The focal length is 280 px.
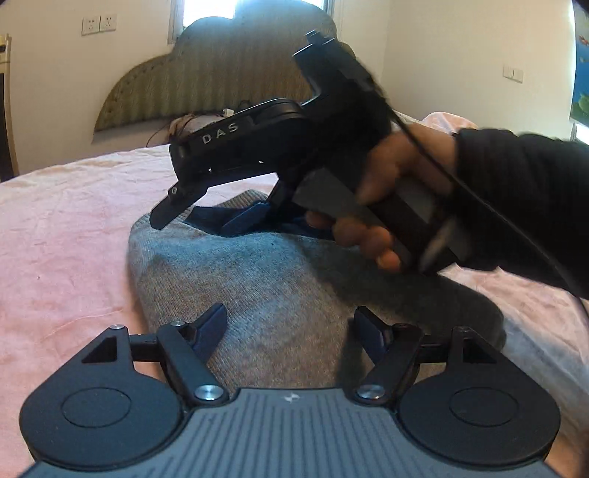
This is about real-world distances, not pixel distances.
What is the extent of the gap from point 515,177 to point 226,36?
148.0cm

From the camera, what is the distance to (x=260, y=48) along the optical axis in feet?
4.110

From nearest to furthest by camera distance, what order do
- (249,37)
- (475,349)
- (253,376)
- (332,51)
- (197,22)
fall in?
1. (475,349)
2. (253,376)
3. (332,51)
4. (197,22)
5. (249,37)

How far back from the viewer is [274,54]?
132.3 centimetres

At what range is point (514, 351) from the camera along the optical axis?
0.161 meters

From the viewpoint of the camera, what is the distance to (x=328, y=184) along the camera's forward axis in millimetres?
173

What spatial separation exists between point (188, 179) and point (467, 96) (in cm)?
225.4

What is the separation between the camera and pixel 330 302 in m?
0.152

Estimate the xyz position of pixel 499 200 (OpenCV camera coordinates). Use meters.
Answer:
(0.119, -0.023, 0.126)

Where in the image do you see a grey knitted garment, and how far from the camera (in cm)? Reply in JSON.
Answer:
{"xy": [257, 279], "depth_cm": 16.0}

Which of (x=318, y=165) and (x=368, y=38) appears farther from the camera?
(x=368, y=38)

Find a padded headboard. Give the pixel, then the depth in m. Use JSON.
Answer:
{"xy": [220, 76], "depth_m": 1.206}

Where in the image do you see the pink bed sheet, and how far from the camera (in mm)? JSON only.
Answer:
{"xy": [61, 228], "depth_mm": 249}

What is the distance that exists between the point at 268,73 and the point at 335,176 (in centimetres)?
151.3

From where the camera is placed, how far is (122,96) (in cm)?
93.7

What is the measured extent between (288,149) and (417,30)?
2.439m

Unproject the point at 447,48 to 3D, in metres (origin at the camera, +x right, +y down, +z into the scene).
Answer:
(1.204, -1.495, 1.526)

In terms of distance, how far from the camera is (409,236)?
154mm

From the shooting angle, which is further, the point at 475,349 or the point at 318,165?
the point at 318,165

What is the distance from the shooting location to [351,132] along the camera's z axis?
0.156 meters
